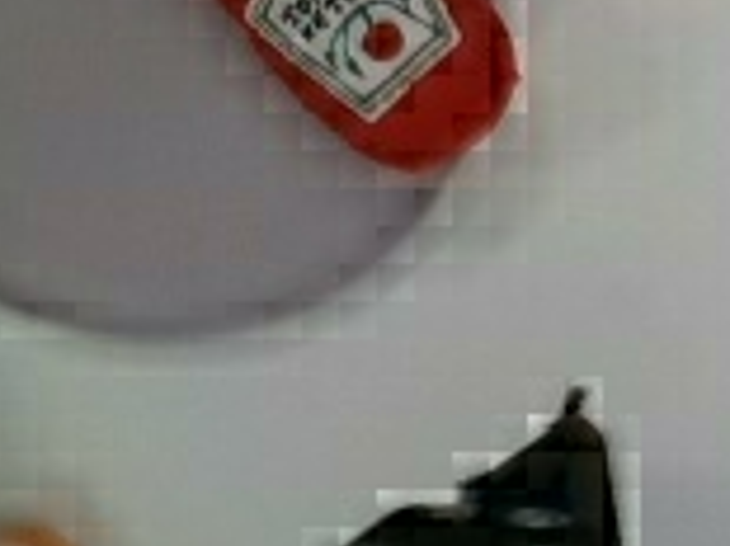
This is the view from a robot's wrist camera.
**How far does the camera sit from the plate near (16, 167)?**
Approximately 545 mm

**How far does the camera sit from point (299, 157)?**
Approximately 534 mm

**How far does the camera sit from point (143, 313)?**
Approximately 547 mm

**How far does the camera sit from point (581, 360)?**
Approximately 539 mm

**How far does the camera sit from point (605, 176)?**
Approximately 530 mm

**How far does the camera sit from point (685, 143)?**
Approximately 526 mm

